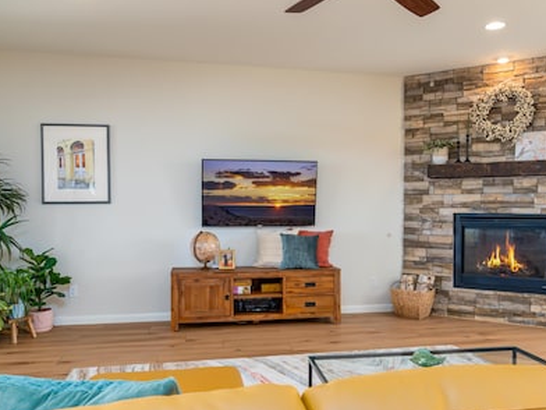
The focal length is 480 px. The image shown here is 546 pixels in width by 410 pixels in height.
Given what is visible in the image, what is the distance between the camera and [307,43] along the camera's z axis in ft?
14.7

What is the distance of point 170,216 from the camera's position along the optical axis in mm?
5090

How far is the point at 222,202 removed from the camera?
5.07 meters

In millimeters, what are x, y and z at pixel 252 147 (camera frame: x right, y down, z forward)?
(-213, -625, 5246)

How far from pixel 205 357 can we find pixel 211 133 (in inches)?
94.7

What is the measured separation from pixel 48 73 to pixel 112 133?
82 cm

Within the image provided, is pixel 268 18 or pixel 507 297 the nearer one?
pixel 268 18

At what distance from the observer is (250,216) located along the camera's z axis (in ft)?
16.9

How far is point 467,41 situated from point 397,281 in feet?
8.68

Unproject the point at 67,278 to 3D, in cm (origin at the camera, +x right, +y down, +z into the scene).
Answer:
(-195, 70, 465)

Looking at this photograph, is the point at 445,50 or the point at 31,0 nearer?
the point at 31,0

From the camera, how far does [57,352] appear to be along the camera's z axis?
3987mm

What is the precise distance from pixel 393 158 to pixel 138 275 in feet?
10.2

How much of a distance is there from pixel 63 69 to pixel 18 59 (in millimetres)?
412

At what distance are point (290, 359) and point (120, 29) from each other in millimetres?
3075

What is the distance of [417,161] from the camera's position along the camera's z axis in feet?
17.7

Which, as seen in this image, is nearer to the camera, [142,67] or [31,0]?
[31,0]

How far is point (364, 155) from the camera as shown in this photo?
545 centimetres

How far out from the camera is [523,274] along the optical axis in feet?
16.1

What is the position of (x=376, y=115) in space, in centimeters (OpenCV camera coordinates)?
(119, -103, 547)

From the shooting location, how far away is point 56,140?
490 centimetres
